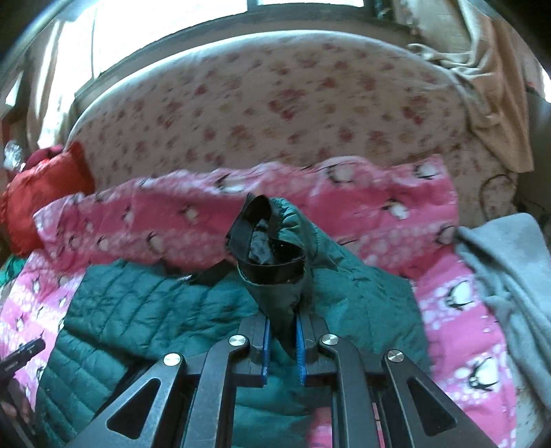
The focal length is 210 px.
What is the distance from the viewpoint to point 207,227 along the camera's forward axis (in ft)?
1.217

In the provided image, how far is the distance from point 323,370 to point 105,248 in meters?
0.570

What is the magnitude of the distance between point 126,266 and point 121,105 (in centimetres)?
42.8

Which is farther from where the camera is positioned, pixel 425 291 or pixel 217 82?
pixel 217 82

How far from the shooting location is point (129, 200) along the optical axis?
1.310ft

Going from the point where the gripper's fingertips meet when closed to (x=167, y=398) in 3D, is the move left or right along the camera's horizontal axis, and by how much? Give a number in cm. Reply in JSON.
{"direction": "left", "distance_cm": 3.4}

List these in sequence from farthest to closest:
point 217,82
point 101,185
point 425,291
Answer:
point 101,185
point 217,82
point 425,291

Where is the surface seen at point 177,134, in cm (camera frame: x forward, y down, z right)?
(36.5, -22.6, -20.7)

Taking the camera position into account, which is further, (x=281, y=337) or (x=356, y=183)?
(x=356, y=183)

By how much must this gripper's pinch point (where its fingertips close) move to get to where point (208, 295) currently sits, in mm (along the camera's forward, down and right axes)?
(166, 39, -103)

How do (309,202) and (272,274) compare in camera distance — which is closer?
(272,274)

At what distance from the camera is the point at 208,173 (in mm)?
363

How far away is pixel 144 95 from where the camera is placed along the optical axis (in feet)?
1.138

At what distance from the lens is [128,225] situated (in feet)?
1.324

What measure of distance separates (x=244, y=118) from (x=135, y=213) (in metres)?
0.305

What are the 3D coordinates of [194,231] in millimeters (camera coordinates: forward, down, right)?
(379, -23, -157)

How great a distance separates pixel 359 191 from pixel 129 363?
1.423ft

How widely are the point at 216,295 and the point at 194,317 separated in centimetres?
4.6

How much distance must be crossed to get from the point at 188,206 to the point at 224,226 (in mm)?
82

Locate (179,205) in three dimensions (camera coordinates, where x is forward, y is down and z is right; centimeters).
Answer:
(37.3, -7.3, -18.7)

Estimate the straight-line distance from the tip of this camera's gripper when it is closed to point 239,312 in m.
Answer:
0.158

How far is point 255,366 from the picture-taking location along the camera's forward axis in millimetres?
68

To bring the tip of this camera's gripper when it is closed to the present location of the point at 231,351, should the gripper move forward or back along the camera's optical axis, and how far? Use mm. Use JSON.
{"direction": "back", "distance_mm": 59}

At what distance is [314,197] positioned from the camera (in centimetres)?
33.7

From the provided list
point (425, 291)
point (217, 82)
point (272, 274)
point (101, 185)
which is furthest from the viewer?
point (101, 185)

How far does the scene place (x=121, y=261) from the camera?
0.381m

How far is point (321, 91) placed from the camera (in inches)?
12.25
